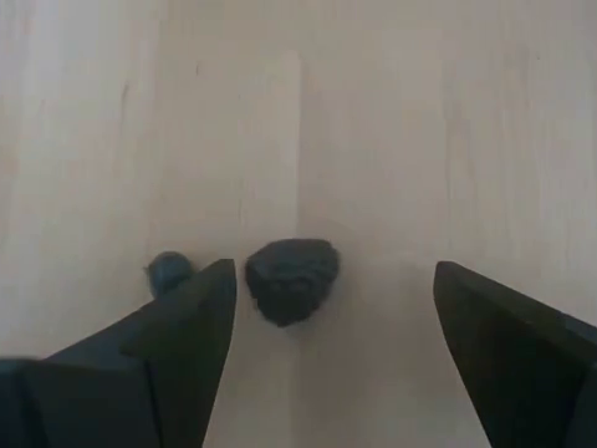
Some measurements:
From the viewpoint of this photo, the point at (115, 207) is 125 millimeters away.
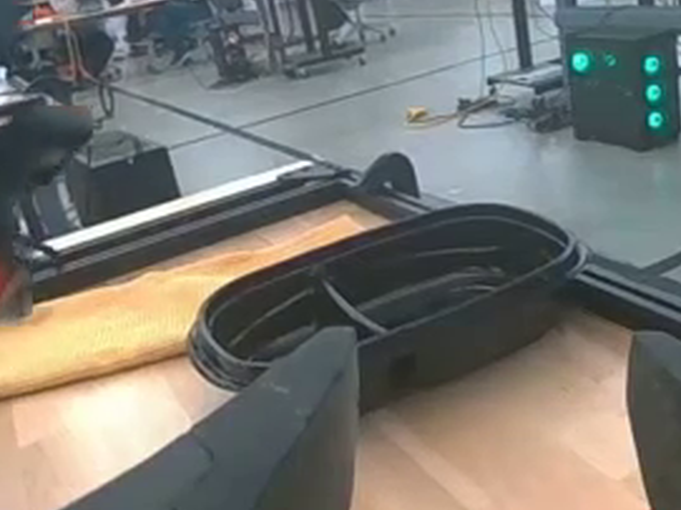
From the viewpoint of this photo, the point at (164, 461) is 73 millimeters away.
